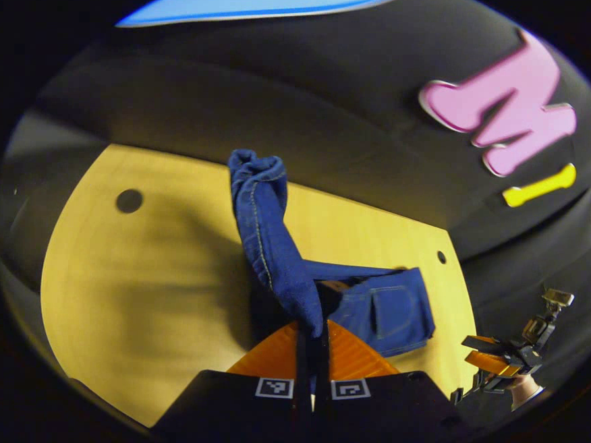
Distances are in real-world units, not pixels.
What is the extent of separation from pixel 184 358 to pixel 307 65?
415 millimetres

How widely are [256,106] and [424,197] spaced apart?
0.41 m

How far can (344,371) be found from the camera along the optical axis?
2.75 inches

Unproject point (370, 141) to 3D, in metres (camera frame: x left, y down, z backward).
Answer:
(-0.104, -0.131, -0.283)

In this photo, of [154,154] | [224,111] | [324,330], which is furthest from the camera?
[154,154]

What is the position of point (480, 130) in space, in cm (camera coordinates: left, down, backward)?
(-25.9, -15.5, -20.0)

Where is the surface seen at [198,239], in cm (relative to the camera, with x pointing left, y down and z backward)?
(15.5, 3.1, -32.1)

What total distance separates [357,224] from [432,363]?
17.49 inches

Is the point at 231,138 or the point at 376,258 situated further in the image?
the point at 376,258

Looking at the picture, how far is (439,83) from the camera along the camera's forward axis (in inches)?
5.91

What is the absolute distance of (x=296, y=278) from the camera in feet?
0.40

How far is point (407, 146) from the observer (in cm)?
27.8

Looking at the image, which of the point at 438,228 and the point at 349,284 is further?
the point at 438,228

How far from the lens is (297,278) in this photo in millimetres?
121

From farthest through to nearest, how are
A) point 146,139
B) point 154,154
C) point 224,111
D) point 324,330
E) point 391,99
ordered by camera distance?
point 154,154 → point 146,139 → point 224,111 → point 391,99 → point 324,330

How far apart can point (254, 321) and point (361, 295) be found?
0.19 m

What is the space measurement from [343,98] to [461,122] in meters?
0.17

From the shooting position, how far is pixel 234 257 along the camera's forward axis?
32.8 cm

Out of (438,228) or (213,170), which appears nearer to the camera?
(213,170)

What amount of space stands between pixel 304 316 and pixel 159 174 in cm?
39.1

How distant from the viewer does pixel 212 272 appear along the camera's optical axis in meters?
0.30

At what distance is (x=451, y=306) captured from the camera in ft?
1.51

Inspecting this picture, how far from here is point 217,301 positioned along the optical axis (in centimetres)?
27.7
